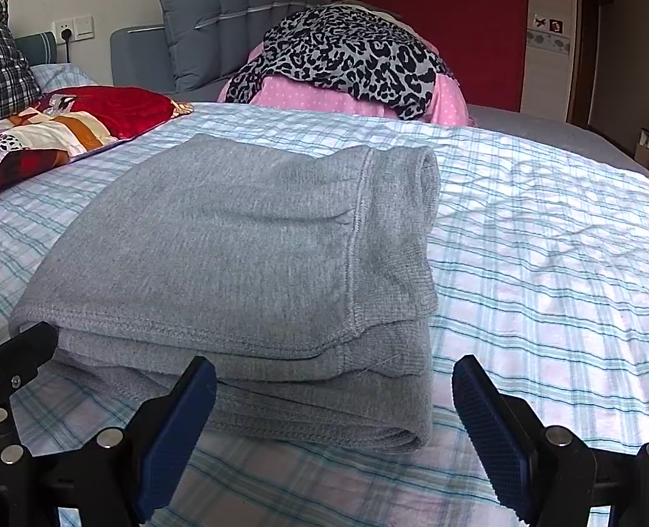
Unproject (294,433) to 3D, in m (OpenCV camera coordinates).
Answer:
(-0.013, 0.075, 0.153)

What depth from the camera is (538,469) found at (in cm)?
6.2

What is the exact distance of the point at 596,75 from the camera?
361.2 cm

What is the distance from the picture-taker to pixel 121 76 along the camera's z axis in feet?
3.517

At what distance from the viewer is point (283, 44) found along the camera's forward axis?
120.2 centimetres

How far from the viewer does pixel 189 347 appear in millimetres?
157

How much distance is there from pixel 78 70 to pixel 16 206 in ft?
2.245

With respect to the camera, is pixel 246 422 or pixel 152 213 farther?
pixel 152 213

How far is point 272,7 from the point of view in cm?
157.0

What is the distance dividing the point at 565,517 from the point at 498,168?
49.4 cm

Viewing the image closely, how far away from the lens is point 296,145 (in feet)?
1.717

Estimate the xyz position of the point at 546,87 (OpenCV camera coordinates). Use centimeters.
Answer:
(210.3, -168.0, 280.9)

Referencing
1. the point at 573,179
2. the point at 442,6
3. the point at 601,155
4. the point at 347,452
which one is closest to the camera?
the point at 347,452

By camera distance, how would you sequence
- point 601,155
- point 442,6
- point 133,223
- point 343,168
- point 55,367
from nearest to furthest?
1. point 55,367
2. point 133,223
3. point 343,168
4. point 601,155
5. point 442,6

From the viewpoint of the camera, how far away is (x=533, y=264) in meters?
0.281

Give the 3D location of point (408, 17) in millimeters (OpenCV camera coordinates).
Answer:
(733, -2179, 2729)

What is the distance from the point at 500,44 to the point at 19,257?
3.472 metres

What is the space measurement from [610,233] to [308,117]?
0.505 m

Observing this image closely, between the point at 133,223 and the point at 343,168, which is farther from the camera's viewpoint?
the point at 343,168

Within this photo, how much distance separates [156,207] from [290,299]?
0.126 m

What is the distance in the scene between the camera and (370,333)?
0.172m

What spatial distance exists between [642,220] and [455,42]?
121.27 inches

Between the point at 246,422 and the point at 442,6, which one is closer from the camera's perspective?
the point at 246,422
